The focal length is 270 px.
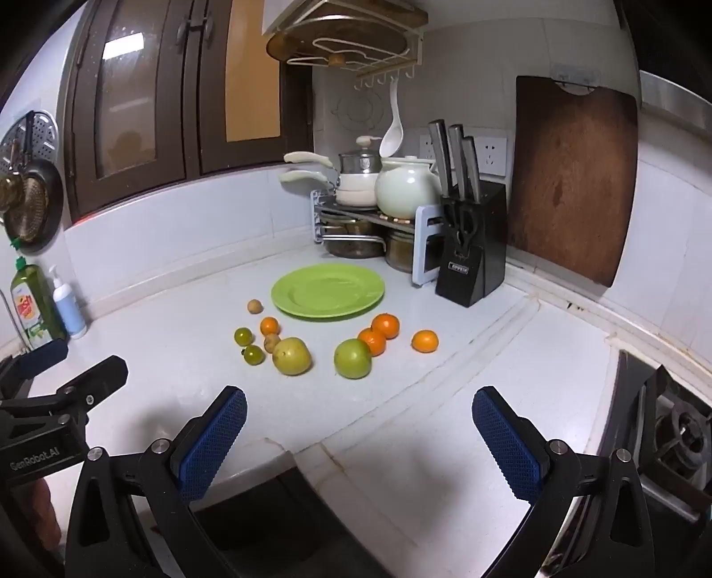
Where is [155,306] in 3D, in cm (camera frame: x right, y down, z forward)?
(-48.1, 0.2, 51.6)

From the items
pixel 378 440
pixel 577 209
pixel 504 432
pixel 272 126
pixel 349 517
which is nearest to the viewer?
pixel 504 432

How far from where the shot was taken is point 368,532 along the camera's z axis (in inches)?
6.94

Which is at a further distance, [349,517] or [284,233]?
[284,233]

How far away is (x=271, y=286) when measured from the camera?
58.4 centimetres

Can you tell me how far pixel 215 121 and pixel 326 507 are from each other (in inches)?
33.60

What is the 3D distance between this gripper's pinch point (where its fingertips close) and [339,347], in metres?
0.215

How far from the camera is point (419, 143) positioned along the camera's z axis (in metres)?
0.640

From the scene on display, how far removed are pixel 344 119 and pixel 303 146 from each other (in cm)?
15.6

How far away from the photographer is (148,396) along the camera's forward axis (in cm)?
29.2

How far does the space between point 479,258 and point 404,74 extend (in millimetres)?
504

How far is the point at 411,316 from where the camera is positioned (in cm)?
47.3

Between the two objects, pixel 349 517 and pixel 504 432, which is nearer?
pixel 504 432

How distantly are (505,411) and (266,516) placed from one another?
0.258 m

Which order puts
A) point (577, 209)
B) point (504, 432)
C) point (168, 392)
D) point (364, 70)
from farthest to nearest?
1. point (364, 70)
2. point (577, 209)
3. point (168, 392)
4. point (504, 432)

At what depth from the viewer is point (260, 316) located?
0.478 meters

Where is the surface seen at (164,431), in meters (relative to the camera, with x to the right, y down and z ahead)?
(-0.242, 0.156, 0.248)

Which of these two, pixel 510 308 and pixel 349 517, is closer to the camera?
pixel 349 517

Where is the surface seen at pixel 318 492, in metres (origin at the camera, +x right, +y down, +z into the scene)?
(-0.039, 0.176, 0.213)

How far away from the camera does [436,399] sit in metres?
0.311

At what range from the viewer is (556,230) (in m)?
0.429

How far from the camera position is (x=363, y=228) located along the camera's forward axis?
66.5 centimetres

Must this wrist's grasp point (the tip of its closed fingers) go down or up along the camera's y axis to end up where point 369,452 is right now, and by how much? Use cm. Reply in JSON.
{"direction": "down", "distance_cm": 11.3}

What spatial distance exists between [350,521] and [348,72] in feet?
3.118

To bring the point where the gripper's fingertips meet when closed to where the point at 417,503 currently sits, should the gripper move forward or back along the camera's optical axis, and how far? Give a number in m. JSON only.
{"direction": "forward", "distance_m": 0.070}

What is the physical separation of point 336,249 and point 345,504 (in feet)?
2.018

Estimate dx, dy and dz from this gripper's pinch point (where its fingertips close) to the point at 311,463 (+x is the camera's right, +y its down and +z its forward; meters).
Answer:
(-0.050, 0.122, 0.111)
